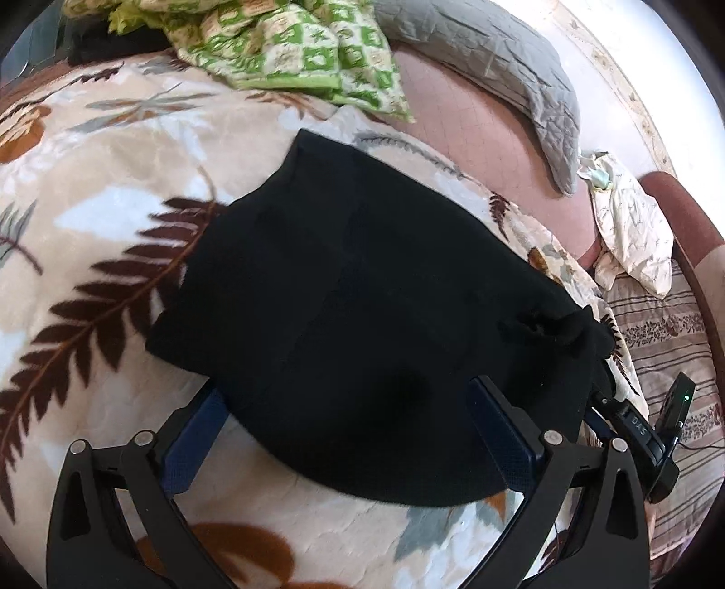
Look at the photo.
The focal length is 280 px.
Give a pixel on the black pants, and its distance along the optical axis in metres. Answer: 372,290, 0.160 m
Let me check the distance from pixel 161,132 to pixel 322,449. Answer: 0.216 m
